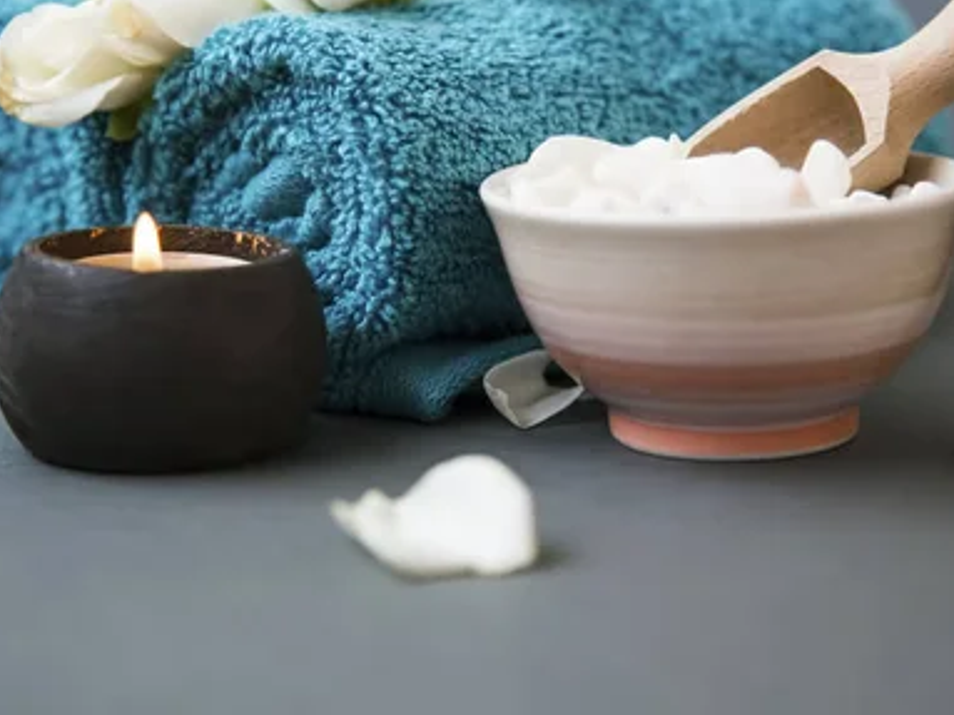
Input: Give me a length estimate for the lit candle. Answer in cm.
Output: Roughly 3.3 cm.
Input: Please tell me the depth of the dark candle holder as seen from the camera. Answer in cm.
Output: Depth: 62.5 cm.
